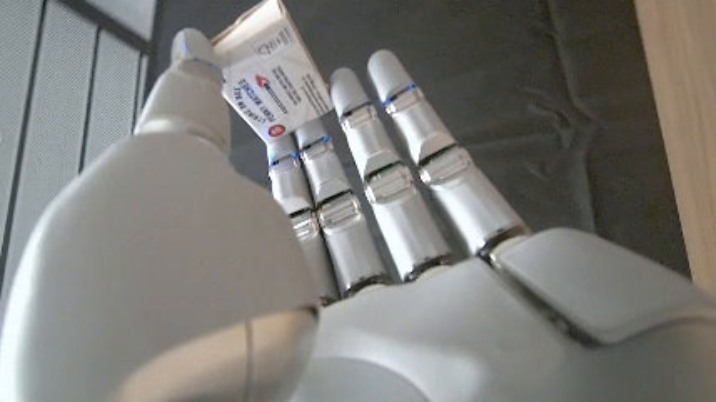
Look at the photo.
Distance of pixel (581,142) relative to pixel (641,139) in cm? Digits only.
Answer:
5
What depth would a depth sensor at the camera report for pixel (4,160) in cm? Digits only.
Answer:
96
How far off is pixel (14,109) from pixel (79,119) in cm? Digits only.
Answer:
18
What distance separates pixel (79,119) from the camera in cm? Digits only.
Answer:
116
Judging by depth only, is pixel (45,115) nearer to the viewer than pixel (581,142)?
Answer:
No
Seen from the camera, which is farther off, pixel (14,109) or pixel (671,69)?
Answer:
pixel (14,109)
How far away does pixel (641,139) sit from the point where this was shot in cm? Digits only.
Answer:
43
